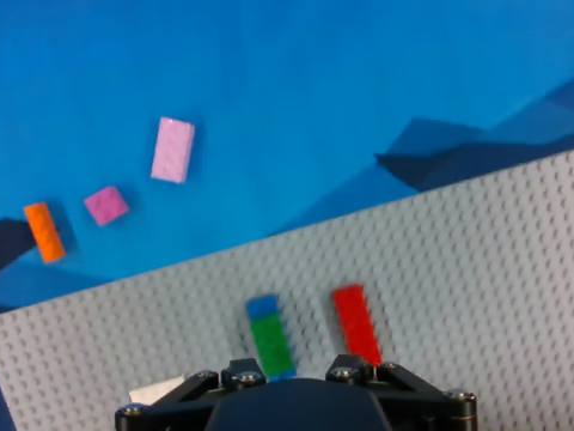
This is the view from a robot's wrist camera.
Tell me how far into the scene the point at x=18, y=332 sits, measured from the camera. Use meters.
That's 0.315 m.
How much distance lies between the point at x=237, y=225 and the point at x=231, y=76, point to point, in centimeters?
Around 8.3 cm.
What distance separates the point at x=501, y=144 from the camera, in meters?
That's 0.300 m.
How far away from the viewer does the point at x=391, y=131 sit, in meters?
Approximately 0.301 m.
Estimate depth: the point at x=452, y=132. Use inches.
11.8 in, roughly.
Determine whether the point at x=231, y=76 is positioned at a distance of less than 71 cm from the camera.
yes
